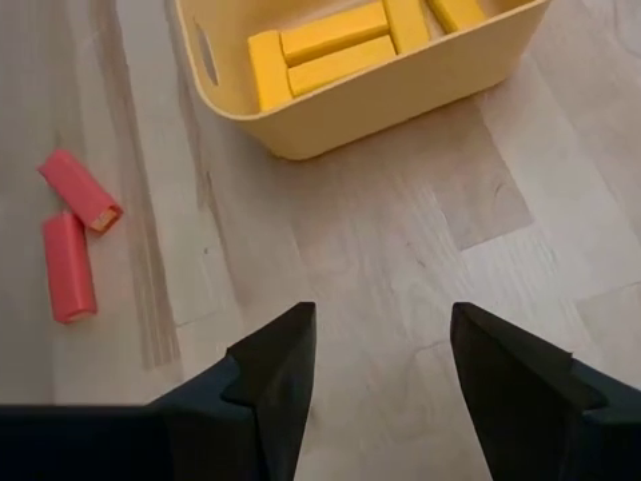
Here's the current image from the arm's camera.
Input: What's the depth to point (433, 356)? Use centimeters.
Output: 23.7cm
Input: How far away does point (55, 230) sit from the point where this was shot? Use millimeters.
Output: 313mm
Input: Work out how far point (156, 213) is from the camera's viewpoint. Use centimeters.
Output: 31.3cm
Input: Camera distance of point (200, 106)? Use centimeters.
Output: 33.0cm
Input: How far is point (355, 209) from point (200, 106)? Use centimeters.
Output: 14.9cm
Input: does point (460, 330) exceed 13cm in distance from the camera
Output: no
